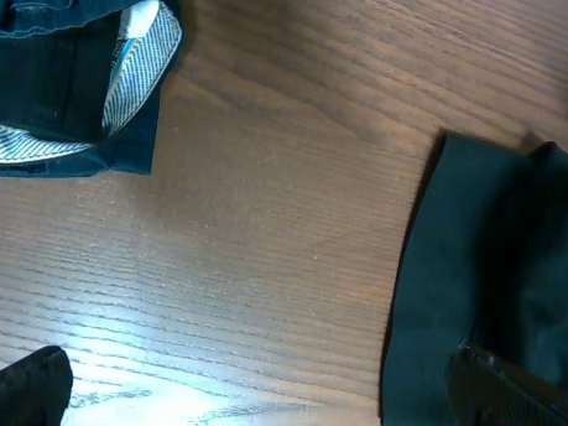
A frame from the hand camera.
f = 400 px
how far till the fingertips are even with the dark fabric at x=525, y=279
1) 480 mm 2) 796 mm 3) 175 mm 4) 290 mm

3)

What is the lateral distance, with direction, from the gripper tips to the dark fabric at x=525, y=279?
1) left: 194 mm 2) right: 194 mm

2)

